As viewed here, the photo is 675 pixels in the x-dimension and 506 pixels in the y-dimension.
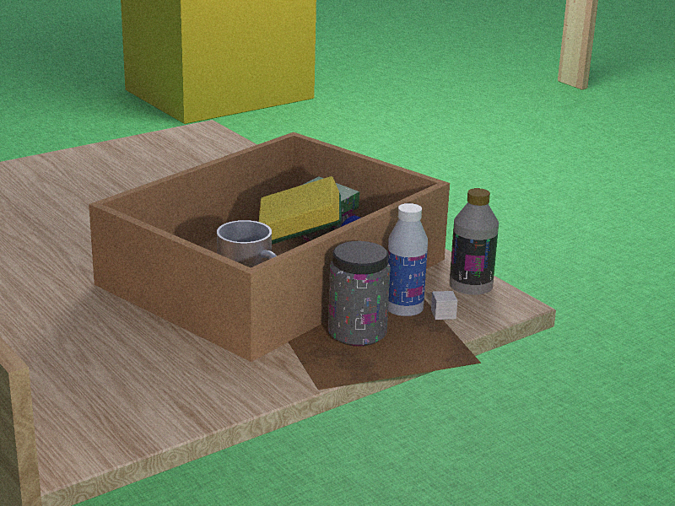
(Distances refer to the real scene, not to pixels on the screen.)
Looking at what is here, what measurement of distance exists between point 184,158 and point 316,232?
44.5 cm

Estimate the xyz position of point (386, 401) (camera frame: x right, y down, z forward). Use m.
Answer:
(0.106, 0.318, 2.558)

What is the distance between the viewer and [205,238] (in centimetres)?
176.3

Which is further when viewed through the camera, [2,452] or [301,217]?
[301,217]

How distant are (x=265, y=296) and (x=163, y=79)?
2.846 meters

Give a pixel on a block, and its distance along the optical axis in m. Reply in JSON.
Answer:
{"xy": [444, 305], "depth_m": 1.562}

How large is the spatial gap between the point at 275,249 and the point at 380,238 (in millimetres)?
213

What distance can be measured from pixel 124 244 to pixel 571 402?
1.324m

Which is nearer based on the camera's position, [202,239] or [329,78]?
[202,239]

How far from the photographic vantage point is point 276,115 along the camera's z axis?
4.233 m

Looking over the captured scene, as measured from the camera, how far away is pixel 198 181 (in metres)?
1.715

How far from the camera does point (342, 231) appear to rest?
5.013 feet

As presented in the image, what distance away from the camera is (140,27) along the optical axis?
4213 mm

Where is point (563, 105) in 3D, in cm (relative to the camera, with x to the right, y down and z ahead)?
(83.3, -54.4, 441.7)

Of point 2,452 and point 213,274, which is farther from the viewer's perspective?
point 213,274

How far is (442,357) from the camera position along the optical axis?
4.866 ft

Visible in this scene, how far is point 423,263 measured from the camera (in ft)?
5.100

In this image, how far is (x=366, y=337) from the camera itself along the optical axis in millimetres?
1491
